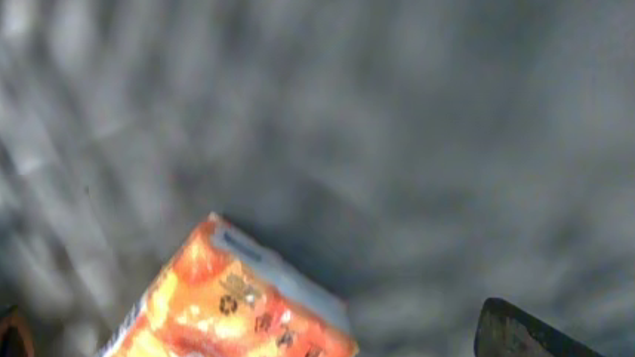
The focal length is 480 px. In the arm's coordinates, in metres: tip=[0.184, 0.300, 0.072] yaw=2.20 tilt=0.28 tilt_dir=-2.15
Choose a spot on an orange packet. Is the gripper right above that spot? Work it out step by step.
Orange packet: at (230, 348)
Where the gripper would land: (264, 269)
Error right in the picture ~ -0.008 m
Error up in the picture ~ -0.021 m
Picture right, in the arm's axes = (cos(yaw), sin(yaw)) = (cos(2.20), sin(2.20)) = (-0.589, 0.808)
Picture up, in the arm's axes = (-sin(yaw), cos(yaw)) = (-0.808, -0.589)
Move = error right * picture right + error up * picture up = -0.008 * (-0.589, 0.808) + (-0.021) * (-0.808, -0.589) = (0.022, 0.006) m
New position = tip + move = (0.184, 0.300) + (0.022, 0.006) = (0.206, 0.306) m
Distance to move = sqrt(0.022**2 + 0.006**2) = 0.023 m
Lined up (within 0.02 m)? 0.023 >= 0.02, so no
